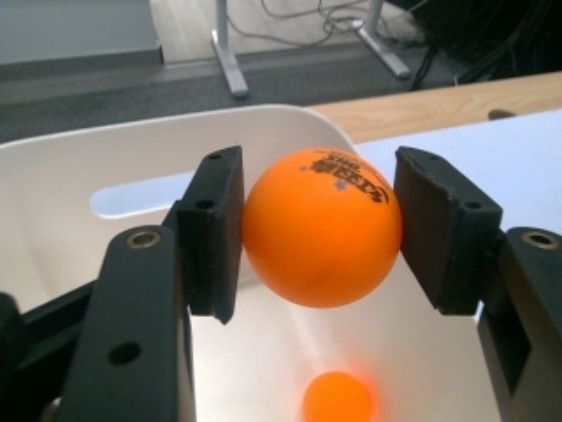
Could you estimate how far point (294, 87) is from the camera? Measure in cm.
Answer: Its depth is about 167.2 cm.
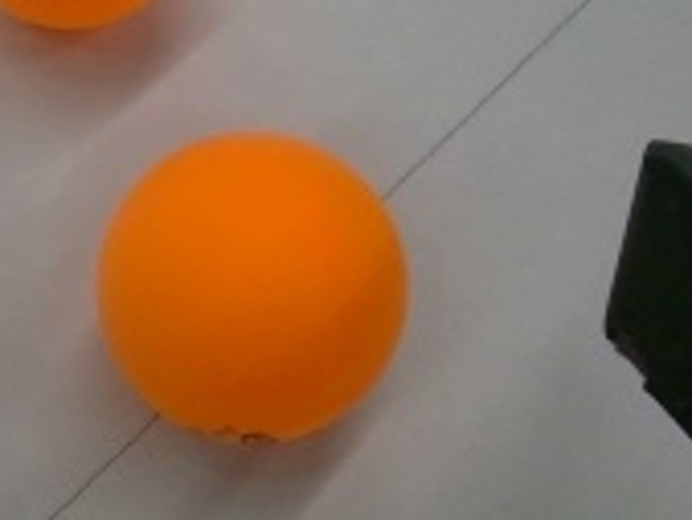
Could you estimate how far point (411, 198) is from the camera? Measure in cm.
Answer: Its depth is about 15.2 cm.
